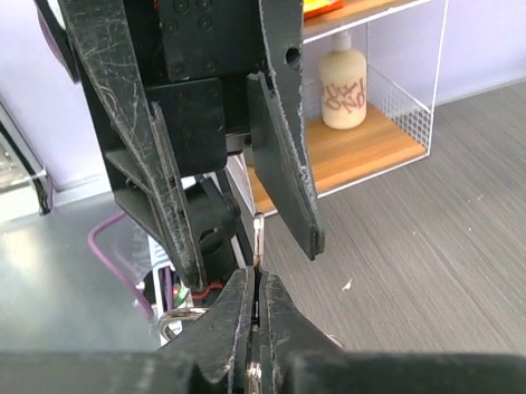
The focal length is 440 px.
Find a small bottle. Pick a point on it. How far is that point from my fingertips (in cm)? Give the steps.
Where the fingertips would meet: pixel (255, 284), depth ≈ 14.9 cm
Small bottle: pixel (343, 67), depth ≈ 68.5 cm
Ahead = object depth - fingertip depth = 68.5 - 14.9 = 53.6 cm
Right of the fingertips ≈ 12.7 cm
Down from the fingertips ≈ -27.6 cm
Distance = √(ahead² + right² + down²) = √(53.6² + 12.7² + (-27.6)²) = 61.6 cm
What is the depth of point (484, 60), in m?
0.837
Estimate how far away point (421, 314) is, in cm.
50.5
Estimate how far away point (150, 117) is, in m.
0.167
